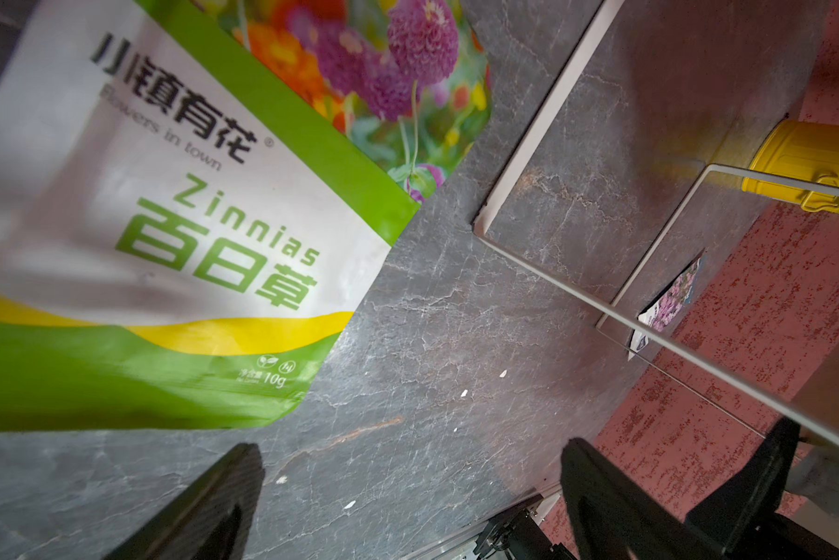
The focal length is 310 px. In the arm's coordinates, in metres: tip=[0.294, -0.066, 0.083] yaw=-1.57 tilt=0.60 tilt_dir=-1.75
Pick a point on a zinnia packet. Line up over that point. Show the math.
Zinnia packet: pixel (184, 218)
Spot straight below the gripper: (328, 328)
Offset right in the picture ~ -0.037 m
Offset up in the picture ~ 0.059 m
Picture right, in the arm's axes = (cos(yaw), sin(yaw)) = (cos(-1.57), sin(-1.57)) = (0.001, -1.000)
Picture up, in the arm's axes = (-sin(yaw), cos(yaw)) = (1.000, 0.001)
Move = offset right * picture right + offset up * picture up = -0.037 * (0.001, -1.000) + 0.059 * (1.000, 0.001) = (0.059, 0.037) m
Goal = tip + move = (0.294, -0.066) + (0.059, 0.037) = (0.353, -0.029) m
Distance to move = sqrt(0.059**2 + 0.037**2) = 0.070 m
Lined up to begin with (within 0.02 m)? 0.070 >= 0.02, so no
